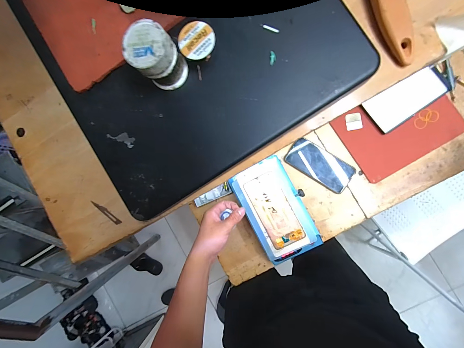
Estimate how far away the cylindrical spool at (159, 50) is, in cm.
17.9
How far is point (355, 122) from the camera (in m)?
0.571
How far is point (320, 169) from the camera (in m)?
0.584
